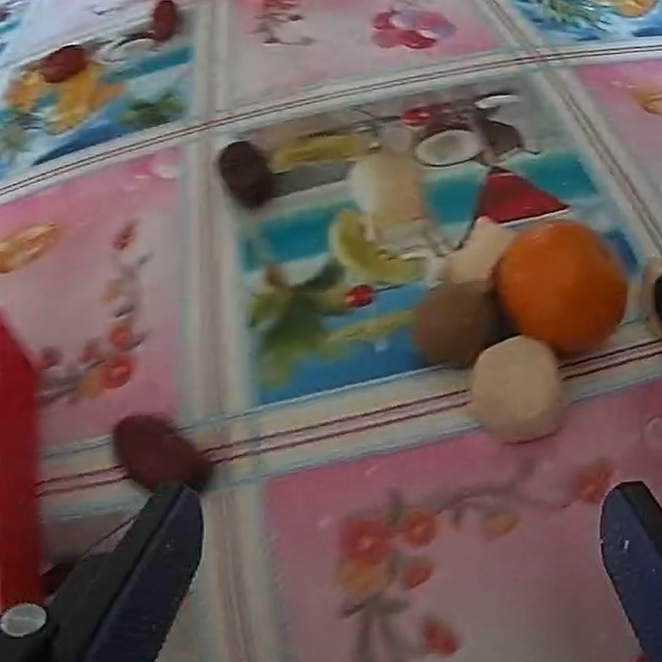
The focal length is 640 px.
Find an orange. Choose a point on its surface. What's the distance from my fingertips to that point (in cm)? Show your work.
Where the fingertips would meet: pixel (397, 494), depth ~ 13.1 cm
Orange: pixel (558, 273), depth ~ 15.5 cm
Ahead = object depth - fingertip depth = 15.5 - 13.1 = 2.4 cm
Right of the fingertips ~ 4.0 cm
Down from the fingertips ~ -4.8 cm
Total distance = sqrt(ahead**2 + right**2 + down**2) = sqrt(2.4**2 + 4.0**2 + (-4.8)**2) = 6.7 cm
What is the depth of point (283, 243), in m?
0.207
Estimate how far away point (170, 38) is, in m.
0.310
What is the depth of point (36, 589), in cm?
13.4
